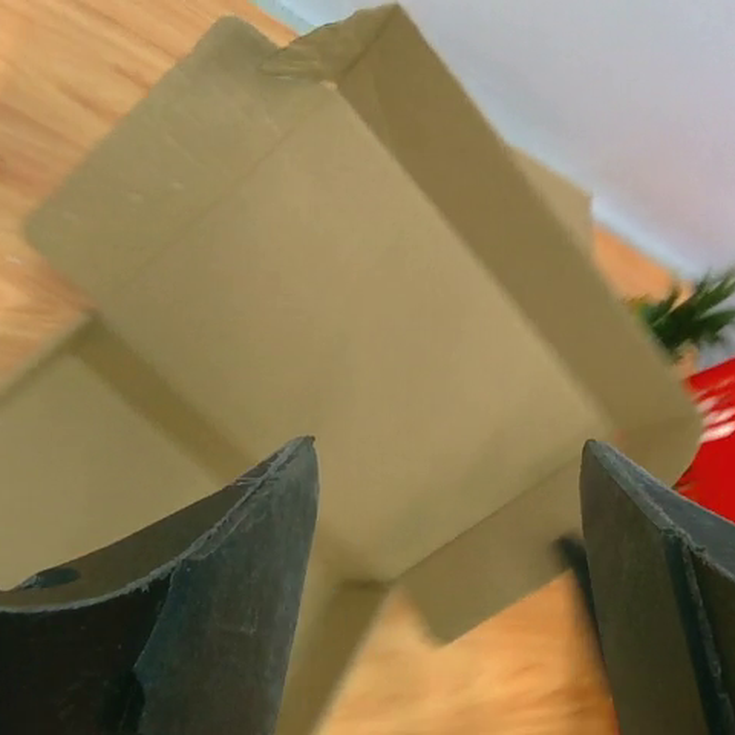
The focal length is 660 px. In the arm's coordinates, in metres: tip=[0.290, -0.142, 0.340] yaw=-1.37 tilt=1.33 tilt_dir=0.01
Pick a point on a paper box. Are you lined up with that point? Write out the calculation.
Paper box: pixel (322, 253)
Spot straight below the gripper: (99, 561)
Offset right in the image ≈ 0.044 m
Offset up in the image ≈ 0.148 m
Image right, in the arm's axes = (cos(yaw), sin(yaw)) = (cos(-1.37), sin(-1.37)) = (0.199, -0.980)
Image up, in the arm's axes = (-sin(yaw), cos(yaw)) = (0.980, 0.199)
Move = offset right × image right + offset up × image up = 0.044 × (0.199, -0.980) + 0.148 × (0.980, 0.199) = (0.154, -0.014) m
Goal = tip + move = (0.290, -0.142) + (0.154, -0.014) = (0.444, -0.156) m
Distance to move = √(0.154² + (-0.014)²) = 0.155 m
Lined up (within 0.02 m)? 0.155 ≥ 0.02, so no
